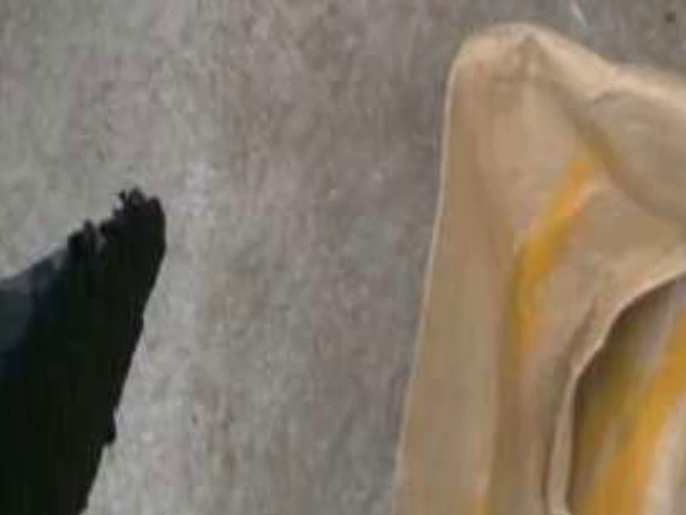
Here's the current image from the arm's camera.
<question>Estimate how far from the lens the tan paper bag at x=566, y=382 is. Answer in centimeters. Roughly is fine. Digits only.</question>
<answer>21</answer>
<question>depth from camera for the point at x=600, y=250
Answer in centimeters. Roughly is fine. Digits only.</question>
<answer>21</answer>
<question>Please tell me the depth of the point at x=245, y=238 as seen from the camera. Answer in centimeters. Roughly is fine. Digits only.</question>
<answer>29</answer>
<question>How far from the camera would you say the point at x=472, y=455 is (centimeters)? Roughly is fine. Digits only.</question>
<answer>21</answer>
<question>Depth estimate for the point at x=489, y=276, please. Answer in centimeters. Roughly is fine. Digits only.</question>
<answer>21</answer>
